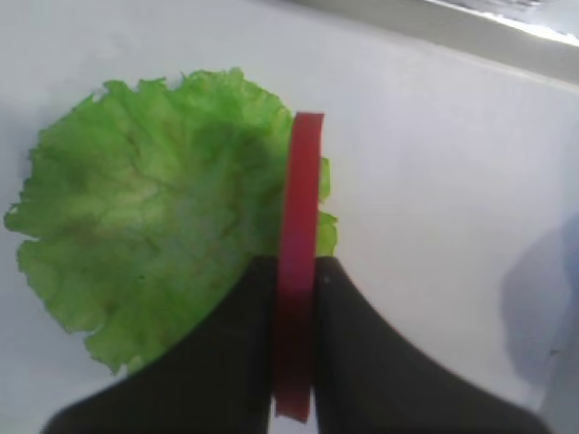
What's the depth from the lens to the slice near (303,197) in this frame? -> About 10.7 centimetres.
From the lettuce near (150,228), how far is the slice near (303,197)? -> About 11.0 centimetres.
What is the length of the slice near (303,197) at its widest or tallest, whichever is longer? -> About 7.0 centimetres.
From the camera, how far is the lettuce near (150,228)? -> About 19.9 centimetres.
